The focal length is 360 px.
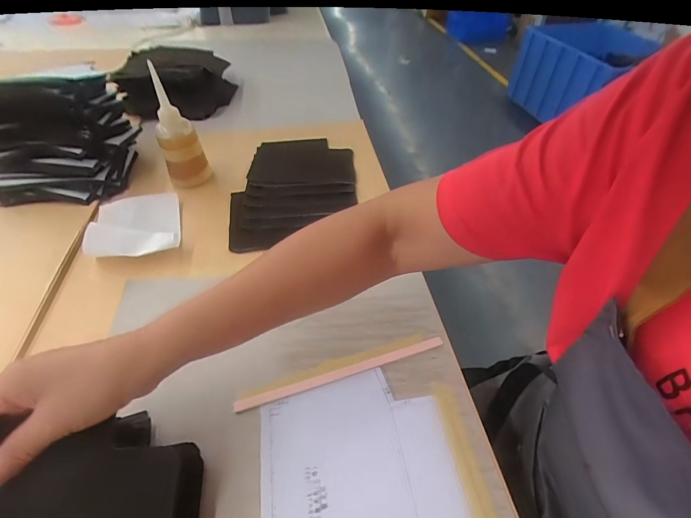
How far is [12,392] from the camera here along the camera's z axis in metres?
0.24

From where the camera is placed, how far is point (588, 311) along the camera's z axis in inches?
10.24

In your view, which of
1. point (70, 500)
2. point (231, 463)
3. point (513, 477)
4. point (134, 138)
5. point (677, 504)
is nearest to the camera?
point (677, 504)

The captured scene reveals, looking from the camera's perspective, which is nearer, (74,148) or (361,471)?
(361,471)

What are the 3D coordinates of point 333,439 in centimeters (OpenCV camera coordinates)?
(-1.1, 16.3, 32.7)

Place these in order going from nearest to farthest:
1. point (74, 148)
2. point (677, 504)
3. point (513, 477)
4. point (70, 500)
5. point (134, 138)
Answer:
1. point (677, 504)
2. point (70, 500)
3. point (513, 477)
4. point (74, 148)
5. point (134, 138)

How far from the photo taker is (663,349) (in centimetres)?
21.1

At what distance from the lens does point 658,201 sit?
0.21 m

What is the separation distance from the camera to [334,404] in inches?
13.67

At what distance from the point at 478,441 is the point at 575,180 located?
23.6 cm

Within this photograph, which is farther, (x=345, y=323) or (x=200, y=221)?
(x=200, y=221)

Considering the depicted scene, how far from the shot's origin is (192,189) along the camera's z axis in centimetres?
58.1

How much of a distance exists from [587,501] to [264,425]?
11.14 inches

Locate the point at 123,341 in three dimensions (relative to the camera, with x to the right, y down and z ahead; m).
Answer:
(-0.167, 0.062, 0.272)

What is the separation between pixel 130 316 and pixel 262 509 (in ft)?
0.84

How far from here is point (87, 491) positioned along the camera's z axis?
0.26 meters

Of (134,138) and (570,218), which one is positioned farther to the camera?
(134,138)

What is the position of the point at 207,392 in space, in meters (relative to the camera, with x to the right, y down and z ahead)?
(-0.136, 0.131, 0.358)

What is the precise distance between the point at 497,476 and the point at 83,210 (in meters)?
0.63

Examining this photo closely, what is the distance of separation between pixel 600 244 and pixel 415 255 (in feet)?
0.47

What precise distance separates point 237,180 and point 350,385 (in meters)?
0.41

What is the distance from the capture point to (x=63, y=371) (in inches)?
9.96

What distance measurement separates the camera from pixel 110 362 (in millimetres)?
263
